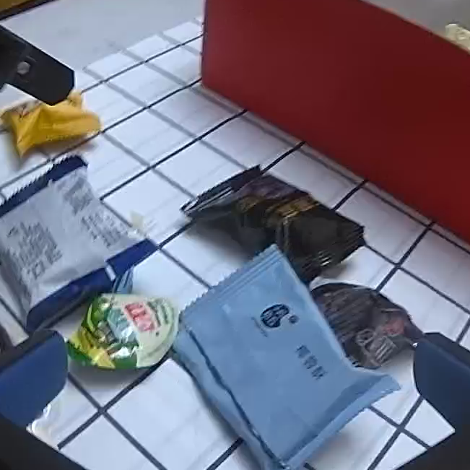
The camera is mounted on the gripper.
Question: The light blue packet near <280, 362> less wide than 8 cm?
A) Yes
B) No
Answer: A

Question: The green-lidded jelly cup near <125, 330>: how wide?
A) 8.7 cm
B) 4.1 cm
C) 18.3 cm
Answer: B

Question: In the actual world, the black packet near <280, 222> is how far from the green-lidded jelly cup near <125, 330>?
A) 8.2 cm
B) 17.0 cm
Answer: A

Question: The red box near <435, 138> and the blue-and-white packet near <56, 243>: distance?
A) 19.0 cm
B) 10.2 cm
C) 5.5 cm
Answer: A

